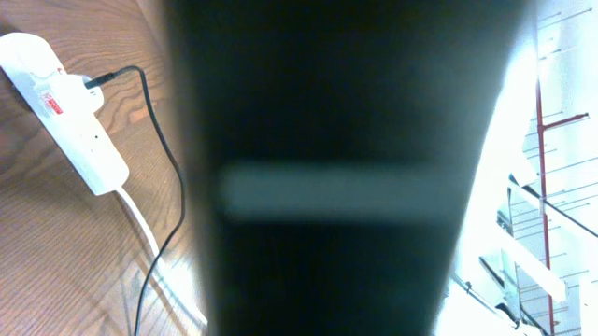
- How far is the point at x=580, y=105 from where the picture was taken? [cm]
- I'd say 278.7 centimetres.
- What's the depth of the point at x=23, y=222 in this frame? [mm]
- Somewhere near 306 millimetres.
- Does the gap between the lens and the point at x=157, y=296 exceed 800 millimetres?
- no
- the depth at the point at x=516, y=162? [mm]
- About 3025 millimetres from the camera.
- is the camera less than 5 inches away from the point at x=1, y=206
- no
